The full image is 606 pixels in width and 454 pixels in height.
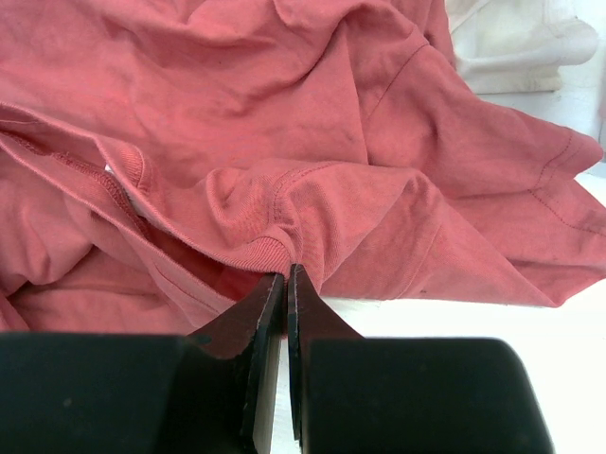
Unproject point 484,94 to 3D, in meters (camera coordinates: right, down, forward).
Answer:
(0.121, -0.093, 0.246)

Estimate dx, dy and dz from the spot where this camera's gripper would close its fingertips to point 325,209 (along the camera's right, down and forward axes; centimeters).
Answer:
(1.7, -2.7, 2.6)

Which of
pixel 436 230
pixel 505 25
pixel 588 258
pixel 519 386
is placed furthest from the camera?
pixel 505 25

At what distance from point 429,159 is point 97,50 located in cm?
21.8

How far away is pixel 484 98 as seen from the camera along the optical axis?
247 mm

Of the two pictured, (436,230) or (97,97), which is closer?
(436,230)

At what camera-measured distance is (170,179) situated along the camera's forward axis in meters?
0.228

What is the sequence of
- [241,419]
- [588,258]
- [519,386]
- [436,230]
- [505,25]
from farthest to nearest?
[505,25] → [588,258] → [436,230] → [241,419] → [519,386]

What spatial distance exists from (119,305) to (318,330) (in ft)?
0.590

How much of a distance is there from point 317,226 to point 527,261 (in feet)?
0.468

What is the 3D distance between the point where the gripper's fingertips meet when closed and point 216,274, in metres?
0.058

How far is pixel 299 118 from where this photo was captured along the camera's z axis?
21.5 cm

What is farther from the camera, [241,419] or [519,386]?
[241,419]

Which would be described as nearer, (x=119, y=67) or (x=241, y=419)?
(x=241, y=419)

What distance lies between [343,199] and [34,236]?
177mm

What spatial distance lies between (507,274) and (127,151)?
0.222 meters

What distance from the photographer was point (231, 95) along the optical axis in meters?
0.229

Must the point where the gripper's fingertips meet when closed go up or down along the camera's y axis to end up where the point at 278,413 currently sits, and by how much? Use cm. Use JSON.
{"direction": "down", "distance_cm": 9.0}

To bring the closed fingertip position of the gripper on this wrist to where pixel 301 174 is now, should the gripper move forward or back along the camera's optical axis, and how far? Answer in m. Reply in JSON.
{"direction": "forward", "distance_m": 0.033}

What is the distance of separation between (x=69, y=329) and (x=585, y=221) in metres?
0.324

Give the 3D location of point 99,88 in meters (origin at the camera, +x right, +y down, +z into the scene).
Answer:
(-0.132, -0.093, 0.237)

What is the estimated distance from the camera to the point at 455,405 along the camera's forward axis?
31 millimetres

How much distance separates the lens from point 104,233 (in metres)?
0.196

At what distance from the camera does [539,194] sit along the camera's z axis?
224 mm

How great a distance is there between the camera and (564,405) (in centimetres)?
3.1

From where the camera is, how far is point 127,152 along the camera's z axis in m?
0.192

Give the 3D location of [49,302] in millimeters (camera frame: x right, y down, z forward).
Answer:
(-158, 43, 228)
